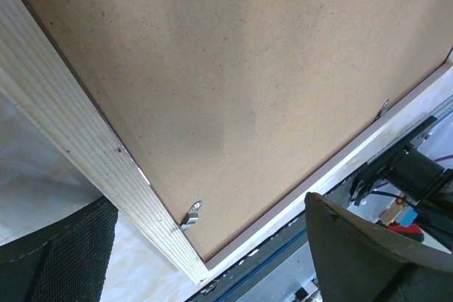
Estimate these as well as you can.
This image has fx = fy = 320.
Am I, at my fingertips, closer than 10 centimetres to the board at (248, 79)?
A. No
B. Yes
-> B. Yes
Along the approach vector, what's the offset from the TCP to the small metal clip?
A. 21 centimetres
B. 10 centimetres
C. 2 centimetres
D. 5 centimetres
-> C. 2 centimetres
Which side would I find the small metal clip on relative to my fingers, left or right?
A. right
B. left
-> B. left
